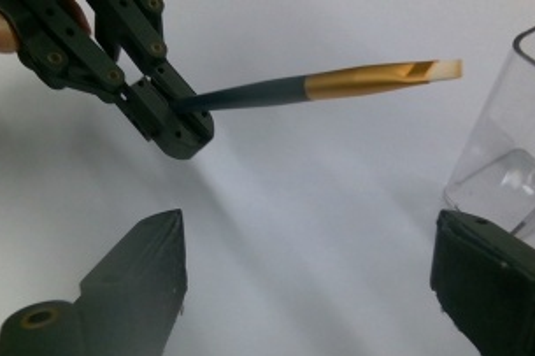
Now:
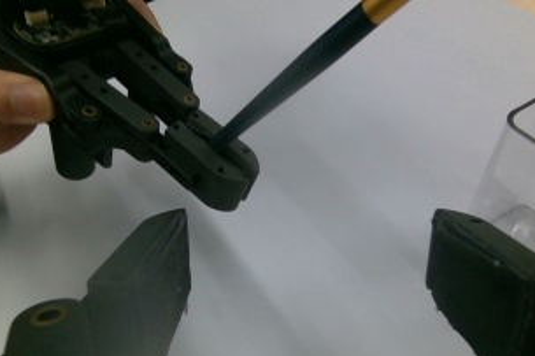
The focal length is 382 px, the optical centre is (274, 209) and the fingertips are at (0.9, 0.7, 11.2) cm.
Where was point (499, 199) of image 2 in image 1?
[494, 142]
